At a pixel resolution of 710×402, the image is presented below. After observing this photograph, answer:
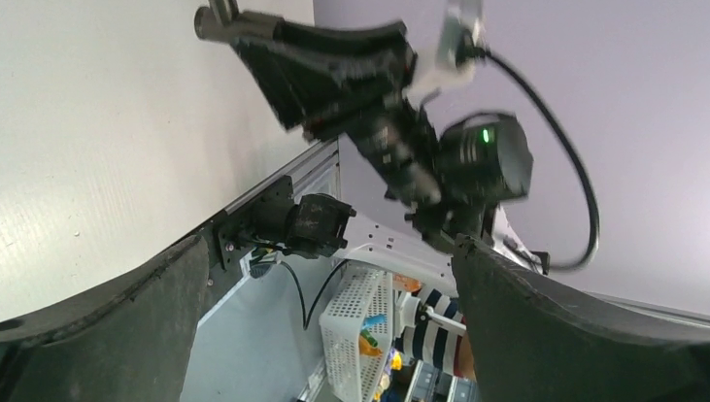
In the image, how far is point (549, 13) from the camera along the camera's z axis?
66.0 centimetres

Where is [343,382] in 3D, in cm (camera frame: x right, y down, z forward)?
(-2.9, 43.0, 99.5)

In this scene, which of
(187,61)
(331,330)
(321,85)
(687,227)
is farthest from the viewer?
(331,330)

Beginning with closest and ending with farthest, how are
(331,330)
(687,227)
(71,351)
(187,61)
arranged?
(71,351)
(187,61)
(687,227)
(331,330)

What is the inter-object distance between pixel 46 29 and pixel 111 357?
14.08 inches

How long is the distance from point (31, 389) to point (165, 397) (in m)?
0.053

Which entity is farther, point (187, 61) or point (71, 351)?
point (187, 61)

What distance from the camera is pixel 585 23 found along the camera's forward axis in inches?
25.58

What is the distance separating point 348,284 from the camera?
3.301ft

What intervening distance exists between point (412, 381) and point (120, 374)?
4.650 metres

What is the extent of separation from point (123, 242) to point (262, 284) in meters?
0.300

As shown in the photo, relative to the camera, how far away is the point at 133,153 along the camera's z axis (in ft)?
1.373

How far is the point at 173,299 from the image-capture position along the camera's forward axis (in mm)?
112

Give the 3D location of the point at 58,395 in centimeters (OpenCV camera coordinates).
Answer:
(-4.8, 3.2, 6.6)

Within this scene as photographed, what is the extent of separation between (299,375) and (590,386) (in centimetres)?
89.6

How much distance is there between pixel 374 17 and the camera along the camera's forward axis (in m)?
0.753

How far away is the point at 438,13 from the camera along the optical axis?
713mm

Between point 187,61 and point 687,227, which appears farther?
point 687,227

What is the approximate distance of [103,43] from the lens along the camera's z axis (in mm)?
369

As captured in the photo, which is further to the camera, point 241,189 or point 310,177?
point 310,177

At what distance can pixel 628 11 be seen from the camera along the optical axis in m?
0.624

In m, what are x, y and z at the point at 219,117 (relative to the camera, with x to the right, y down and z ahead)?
(-0.178, -0.109, 0.537)

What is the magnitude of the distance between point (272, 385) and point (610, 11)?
2.752ft
